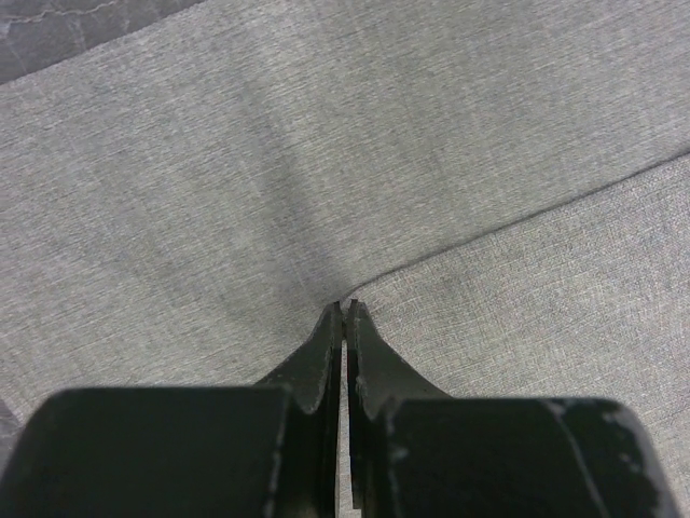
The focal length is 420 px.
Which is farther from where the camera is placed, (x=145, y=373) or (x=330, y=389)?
(x=145, y=373)

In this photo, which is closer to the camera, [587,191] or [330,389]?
[330,389]

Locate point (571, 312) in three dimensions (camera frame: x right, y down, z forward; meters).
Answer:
(0.086, 0.020, 0.163)

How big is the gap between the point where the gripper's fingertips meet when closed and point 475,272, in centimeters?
5.0

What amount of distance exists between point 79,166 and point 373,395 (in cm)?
12.4

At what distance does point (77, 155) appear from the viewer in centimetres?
13.5

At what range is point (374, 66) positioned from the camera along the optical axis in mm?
137

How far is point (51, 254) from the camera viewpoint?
0.14m

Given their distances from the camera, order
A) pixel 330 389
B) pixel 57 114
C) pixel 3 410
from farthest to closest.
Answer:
pixel 3 410, pixel 57 114, pixel 330 389

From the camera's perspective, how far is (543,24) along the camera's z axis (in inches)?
5.45

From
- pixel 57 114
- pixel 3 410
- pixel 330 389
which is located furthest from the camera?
pixel 3 410

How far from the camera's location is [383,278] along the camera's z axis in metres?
0.15

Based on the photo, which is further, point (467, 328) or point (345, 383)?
point (467, 328)

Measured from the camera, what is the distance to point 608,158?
0.15 metres

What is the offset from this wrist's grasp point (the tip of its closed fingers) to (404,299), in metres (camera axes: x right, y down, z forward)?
(0.021, -0.004, 0.006)

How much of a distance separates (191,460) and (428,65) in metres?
0.14

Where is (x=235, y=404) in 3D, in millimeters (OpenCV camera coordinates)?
(-9, 11, 33)

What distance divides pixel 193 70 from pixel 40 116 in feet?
0.16

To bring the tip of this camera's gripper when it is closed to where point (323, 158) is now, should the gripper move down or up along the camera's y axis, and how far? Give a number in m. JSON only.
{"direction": "up", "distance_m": 0.053}

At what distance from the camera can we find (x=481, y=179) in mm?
148

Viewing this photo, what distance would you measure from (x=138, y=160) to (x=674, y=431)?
0.24 meters

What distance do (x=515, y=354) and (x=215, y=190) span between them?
12.8 centimetres

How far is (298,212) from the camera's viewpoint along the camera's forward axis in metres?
0.15

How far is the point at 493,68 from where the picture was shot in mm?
140

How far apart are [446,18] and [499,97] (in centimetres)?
3.1

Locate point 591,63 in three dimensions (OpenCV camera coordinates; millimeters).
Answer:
(82, -67, 143)

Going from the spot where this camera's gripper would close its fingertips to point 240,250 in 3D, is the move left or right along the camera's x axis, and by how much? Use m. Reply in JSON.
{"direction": "left", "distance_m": 0.037}
